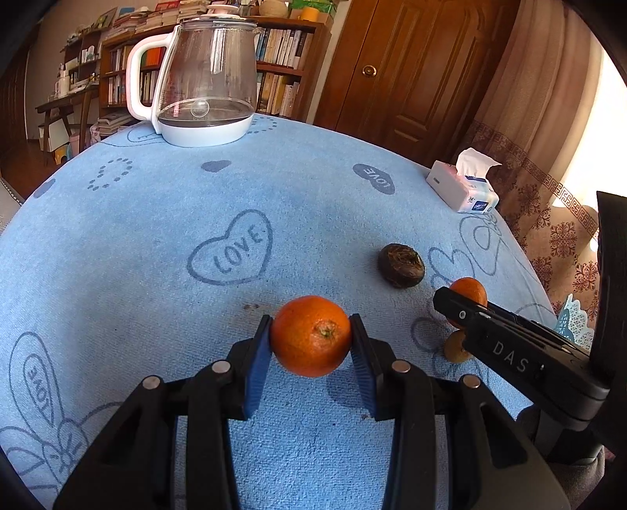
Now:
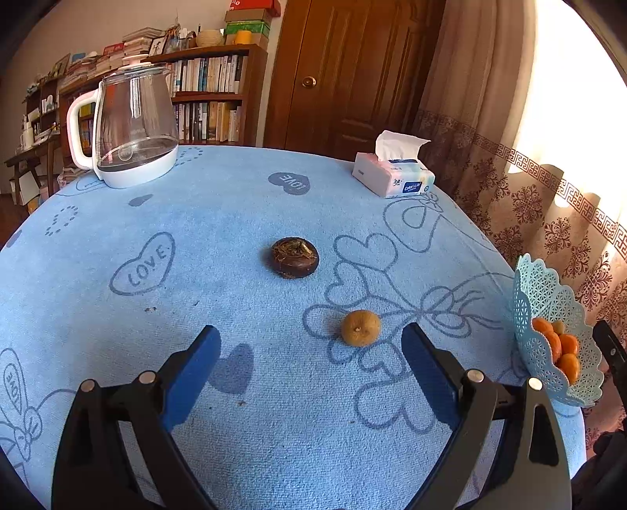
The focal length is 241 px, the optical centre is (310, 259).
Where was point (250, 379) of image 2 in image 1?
hidden
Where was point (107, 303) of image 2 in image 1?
[187, 292]
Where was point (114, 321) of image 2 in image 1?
[200, 316]
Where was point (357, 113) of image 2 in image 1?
[413, 111]
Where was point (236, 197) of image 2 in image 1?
[328, 183]
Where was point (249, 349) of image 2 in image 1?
hidden
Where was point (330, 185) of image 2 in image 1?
[412, 189]
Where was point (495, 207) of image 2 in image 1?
[534, 235]
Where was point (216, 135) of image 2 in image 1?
[268, 107]
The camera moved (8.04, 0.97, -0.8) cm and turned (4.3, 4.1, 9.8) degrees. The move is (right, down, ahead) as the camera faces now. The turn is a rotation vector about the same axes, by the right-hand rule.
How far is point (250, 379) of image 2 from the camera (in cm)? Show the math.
Same point in image 1: hidden, so can't triangulate
Depth ≈ 13.4 cm
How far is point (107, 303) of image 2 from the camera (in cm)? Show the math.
Same point in image 1: (187, 292)
Lens distortion: too large to triangulate
Depth ≈ 14.1 cm
